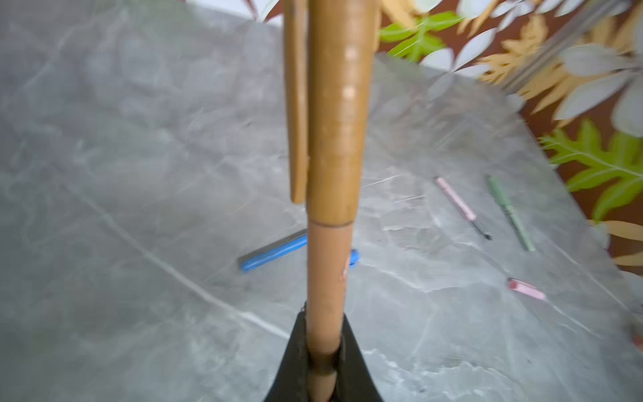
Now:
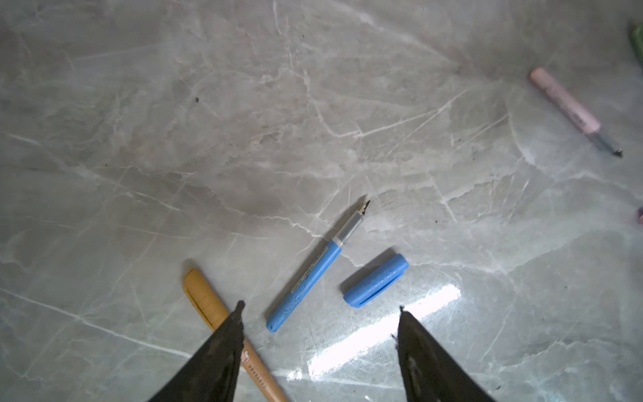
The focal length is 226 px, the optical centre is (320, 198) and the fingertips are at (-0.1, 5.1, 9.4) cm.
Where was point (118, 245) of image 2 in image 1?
[164, 180]
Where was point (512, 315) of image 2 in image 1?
[430, 327]
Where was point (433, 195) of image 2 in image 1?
[379, 223]
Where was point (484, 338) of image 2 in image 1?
[411, 340]
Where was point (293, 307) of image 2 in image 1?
[267, 260]
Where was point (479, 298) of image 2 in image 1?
[408, 305]
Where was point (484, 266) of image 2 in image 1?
[411, 282]
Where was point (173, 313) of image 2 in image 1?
[180, 238]
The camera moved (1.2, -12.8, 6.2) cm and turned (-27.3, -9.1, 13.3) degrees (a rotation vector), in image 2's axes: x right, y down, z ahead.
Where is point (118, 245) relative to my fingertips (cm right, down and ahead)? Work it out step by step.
Match in image 1: (164, 180)
Lens distortion: small
Corrected for the turn = (164, 180) rotated by (27.3, 9.1, -13.3) degrees = (185, 103)
Parallax in y = 103 - 245 = -142 px
Pixels from centre = 103 - 198 = -95 px
Depth = (focal length * move down - pixels from centre * move ahead) / parallax = (226 * (-12.8) - (-95) * 6.2) / (-142) = (-2892.8 - (-589)) / (-142) = -2303.8 / (-142) = 16.2 cm
Right of the camera ≈ -14.5 cm
Down from the camera ≈ 3.1 cm
Offset = (right, down, depth) - fingertips = (-14.5, 3.1, 16.2) - (-0.1, 5.1, 9.4) = (-14.4, -2.0, 6.8) cm
Between the fingers? no
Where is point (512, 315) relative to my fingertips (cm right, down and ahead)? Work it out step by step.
Match in image 1: (430, 327)
Lens distortion: small
Corrected for the turn = (430, 327) rotated by (27.3, 9.1, -13.3) degrees = (477, 183)
Parallax in y = 183 - 315 = -132 px
Pixels from centre = 183 - 198 = -15 px
Depth = (focal length * move down - pixels from centre * move ahead) / parallax = (226 * (-12.8) - (-15) * 6.2) / (-132) = (-2892.8 - (-93)) / (-132) = -2799.8 / (-132) = 21.2 cm
Right of the camera ≈ 18.1 cm
Down from the camera ≈ 10.2 cm
Offset = (right, down, depth) - fingertips = (18.1, 10.2, 21.2) - (-0.1, 5.1, 9.4) = (18.2, 5.1, 11.8) cm
Between the fingers? no
